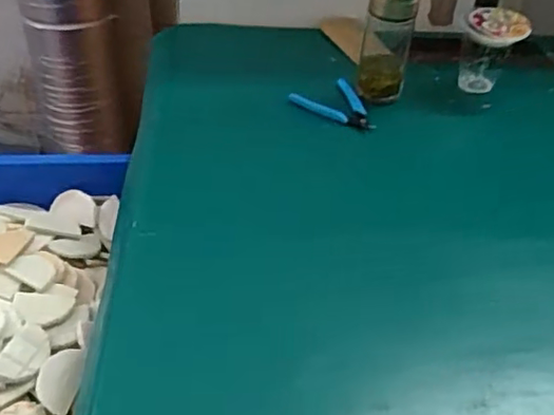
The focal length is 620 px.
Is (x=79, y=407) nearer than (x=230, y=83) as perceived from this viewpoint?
Yes

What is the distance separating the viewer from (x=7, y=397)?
62.6cm

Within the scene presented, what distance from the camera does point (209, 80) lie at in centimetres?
89.7

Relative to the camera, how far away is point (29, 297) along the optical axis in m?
0.706

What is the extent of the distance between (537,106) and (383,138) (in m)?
0.247

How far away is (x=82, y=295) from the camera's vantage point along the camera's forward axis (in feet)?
2.396

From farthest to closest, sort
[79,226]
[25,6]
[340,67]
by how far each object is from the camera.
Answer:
[25,6] > [340,67] > [79,226]

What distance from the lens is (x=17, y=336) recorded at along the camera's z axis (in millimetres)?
656

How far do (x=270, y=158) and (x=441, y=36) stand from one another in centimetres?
41.6

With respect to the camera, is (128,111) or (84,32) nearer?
(84,32)

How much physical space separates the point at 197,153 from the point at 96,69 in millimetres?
536

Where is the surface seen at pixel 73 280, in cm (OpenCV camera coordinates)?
(-24.5, 8.7, 75.1)

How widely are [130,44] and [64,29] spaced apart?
0.149 meters

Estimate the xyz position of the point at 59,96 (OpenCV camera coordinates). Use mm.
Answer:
(-443, -226, 1263)

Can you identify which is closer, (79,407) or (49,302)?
(79,407)

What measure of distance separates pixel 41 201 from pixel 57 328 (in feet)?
0.816

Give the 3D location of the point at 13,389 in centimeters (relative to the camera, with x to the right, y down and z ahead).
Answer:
(-26.4, 18.1, 62.8)

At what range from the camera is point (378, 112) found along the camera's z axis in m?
0.844

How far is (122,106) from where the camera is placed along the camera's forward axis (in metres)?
1.322

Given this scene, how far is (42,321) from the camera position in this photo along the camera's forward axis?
2.242 ft

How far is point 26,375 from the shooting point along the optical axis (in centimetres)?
63.1

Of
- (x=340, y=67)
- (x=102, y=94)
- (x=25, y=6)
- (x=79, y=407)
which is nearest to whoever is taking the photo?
(x=79, y=407)

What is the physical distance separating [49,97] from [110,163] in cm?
50.8
